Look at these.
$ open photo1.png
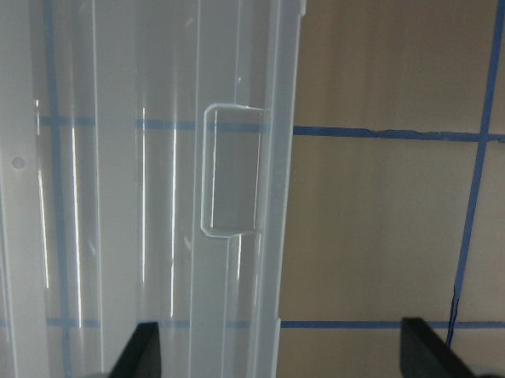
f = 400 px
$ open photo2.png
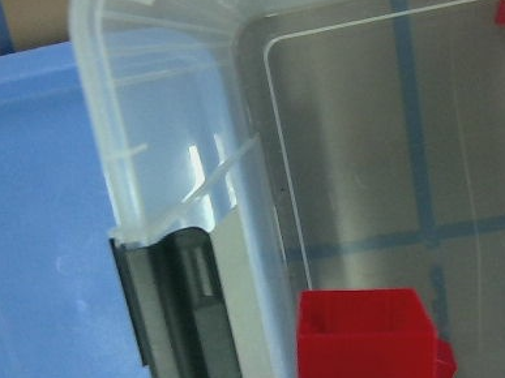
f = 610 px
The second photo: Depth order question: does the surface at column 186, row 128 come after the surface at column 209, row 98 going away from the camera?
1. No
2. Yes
1
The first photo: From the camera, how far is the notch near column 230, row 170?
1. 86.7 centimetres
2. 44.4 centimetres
2
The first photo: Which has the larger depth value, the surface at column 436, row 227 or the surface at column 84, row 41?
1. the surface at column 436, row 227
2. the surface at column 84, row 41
1
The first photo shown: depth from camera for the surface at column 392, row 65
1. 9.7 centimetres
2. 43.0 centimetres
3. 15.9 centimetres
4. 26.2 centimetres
2
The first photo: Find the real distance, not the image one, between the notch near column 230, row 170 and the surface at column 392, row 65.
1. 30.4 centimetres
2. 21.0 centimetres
2
